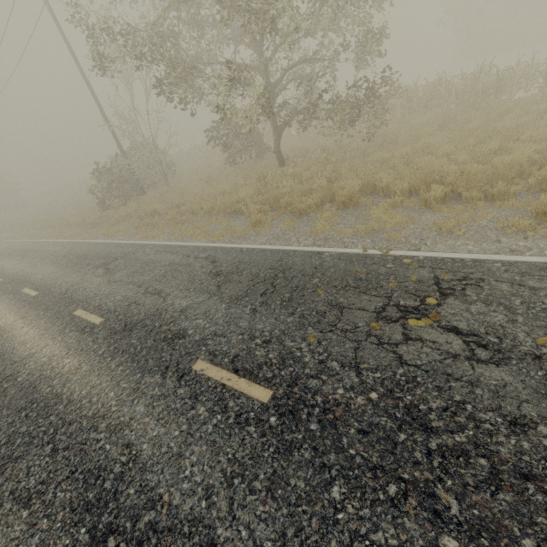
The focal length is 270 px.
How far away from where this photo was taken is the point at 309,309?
4645mm

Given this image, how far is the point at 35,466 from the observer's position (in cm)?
378

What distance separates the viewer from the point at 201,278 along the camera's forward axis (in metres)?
6.78

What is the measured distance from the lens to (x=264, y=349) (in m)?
4.19

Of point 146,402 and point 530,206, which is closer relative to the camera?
point 146,402

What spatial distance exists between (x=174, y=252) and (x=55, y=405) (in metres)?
5.18

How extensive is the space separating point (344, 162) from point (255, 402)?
10.4m

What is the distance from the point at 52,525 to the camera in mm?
3080

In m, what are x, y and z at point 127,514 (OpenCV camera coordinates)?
(-1.55, 2.57, 2.91)

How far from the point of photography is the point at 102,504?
3082 mm

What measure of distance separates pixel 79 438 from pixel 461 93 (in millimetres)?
17848

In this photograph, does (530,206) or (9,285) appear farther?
(9,285)

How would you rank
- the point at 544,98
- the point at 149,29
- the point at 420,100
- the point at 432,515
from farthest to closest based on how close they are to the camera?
1. the point at 420,100
2. the point at 149,29
3. the point at 544,98
4. the point at 432,515

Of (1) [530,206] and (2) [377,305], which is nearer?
(2) [377,305]

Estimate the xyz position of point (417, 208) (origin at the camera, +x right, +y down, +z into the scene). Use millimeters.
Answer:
(3612, -1618, 6859)

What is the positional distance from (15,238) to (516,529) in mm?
30233

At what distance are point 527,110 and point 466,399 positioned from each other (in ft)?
41.3

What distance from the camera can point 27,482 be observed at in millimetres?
3617

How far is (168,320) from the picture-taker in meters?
5.64

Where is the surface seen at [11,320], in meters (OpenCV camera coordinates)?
(-7.83, 1.39, 8.17)

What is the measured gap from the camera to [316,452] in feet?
9.27

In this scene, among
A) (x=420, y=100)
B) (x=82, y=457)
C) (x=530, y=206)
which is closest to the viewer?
(x=82, y=457)

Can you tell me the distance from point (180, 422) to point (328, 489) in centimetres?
203
